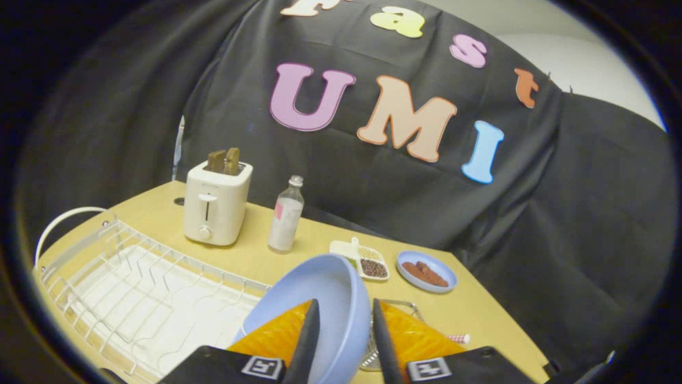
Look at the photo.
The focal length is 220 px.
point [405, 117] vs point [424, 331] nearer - Point [424, 331].
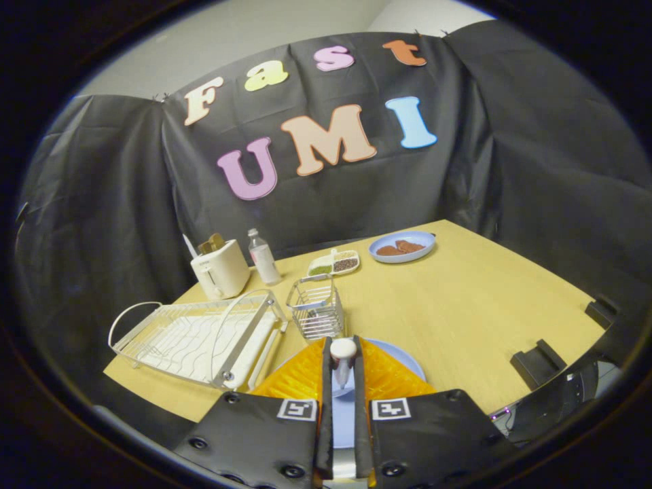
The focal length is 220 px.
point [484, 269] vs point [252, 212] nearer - Point [484, 269].
